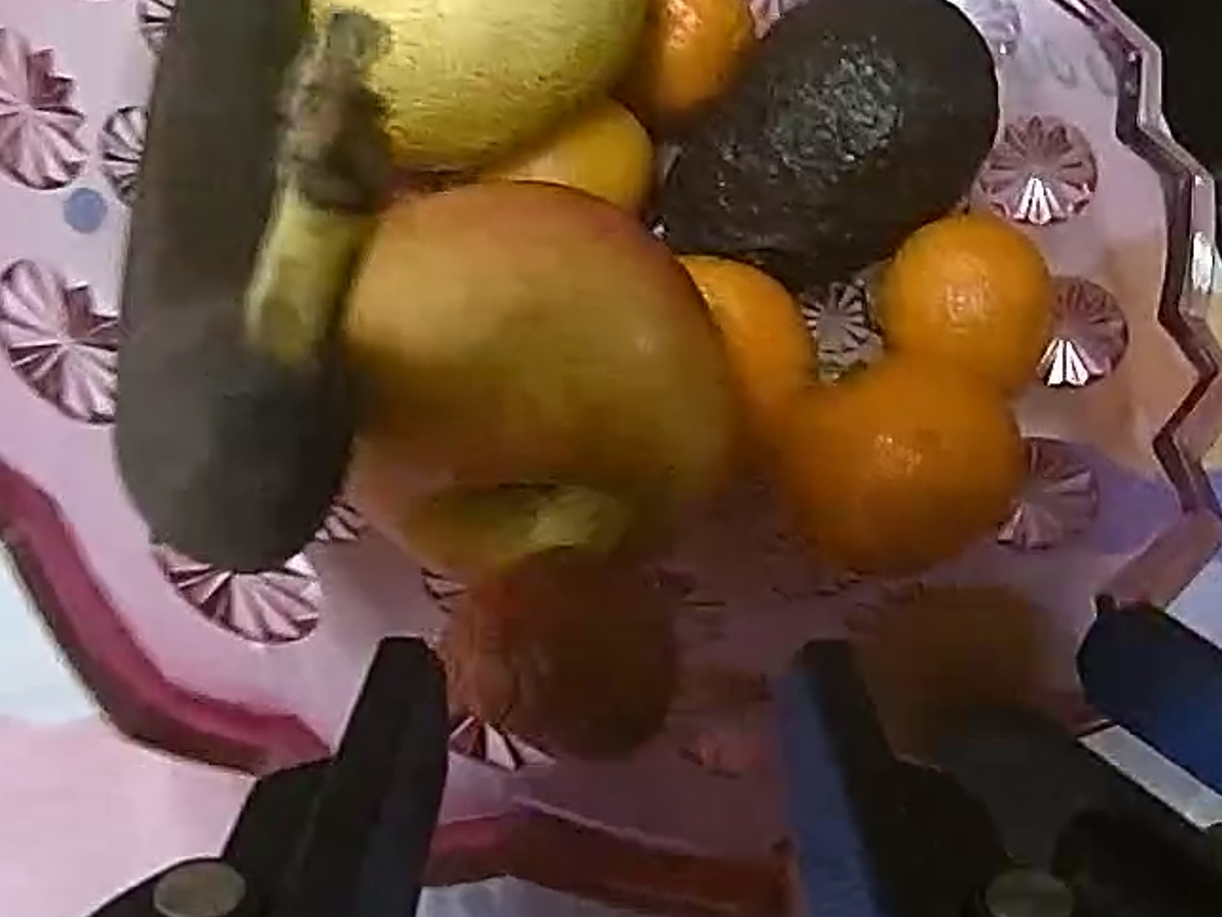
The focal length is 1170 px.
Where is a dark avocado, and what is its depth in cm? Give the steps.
Pixel: (851, 135)
Opposite edges: (744, 71), (931, 220)
Apparent span = sqrt((931 - 744)**2 + (220 - 71)**2) = 239 px
Physical span ~ 4.9 cm
Distance from the camera = focal length * physical span / apparent span = 1170 * 4.9 / 239 = 24.0 cm
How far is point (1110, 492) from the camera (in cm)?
22.0
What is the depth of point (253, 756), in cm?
13.3
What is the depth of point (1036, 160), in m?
0.266
